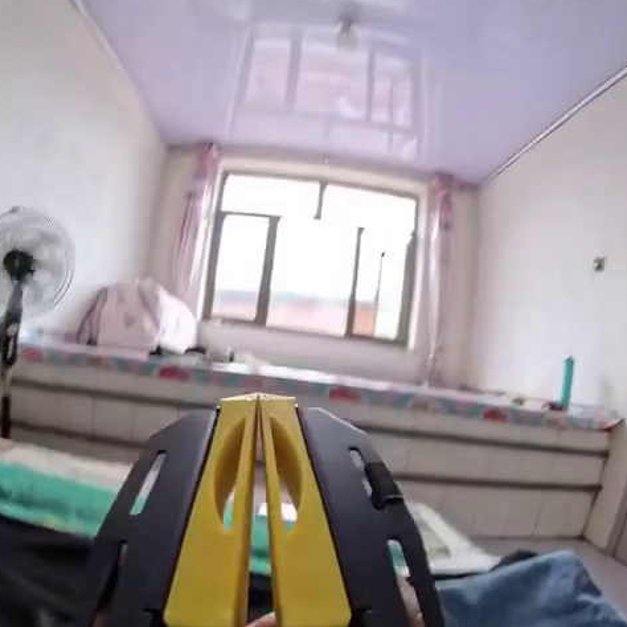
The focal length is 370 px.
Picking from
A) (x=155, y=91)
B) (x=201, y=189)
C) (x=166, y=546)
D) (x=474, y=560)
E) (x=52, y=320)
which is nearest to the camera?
(x=166, y=546)

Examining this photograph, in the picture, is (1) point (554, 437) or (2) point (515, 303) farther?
(2) point (515, 303)

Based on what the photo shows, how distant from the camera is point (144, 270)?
3.629 m

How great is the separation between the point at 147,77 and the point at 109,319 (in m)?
2.081

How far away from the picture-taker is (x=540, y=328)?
108.54 inches

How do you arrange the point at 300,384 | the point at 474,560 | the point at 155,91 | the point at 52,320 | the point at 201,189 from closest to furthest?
the point at 474,560 → the point at 300,384 → the point at 52,320 → the point at 155,91 → the point at 201,189

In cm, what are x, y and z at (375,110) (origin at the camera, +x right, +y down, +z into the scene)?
(56.4, -181.0, 313.1)

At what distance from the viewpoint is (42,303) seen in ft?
4.402

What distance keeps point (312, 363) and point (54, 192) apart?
9.032ft

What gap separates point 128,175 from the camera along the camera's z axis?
10.179ft

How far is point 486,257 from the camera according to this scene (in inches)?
148.05

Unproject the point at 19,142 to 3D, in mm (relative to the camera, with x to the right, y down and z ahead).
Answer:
(-1581, -1080, 1623)

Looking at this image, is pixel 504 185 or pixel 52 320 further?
pixel 504 185

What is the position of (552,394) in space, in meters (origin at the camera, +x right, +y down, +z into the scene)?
(1.816, 0.510, 2.473)

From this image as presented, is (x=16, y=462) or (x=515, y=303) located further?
(x=515, y=303)

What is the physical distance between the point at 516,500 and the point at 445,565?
1419mm

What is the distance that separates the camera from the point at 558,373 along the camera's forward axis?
245.2 centimetres

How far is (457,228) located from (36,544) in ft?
14.152

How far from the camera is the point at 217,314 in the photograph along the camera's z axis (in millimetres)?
4004

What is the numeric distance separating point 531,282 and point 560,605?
311.5cm

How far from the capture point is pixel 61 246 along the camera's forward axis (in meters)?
1.342

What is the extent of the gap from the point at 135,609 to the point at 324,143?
13.516 feet

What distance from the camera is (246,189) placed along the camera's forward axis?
13.488 ft
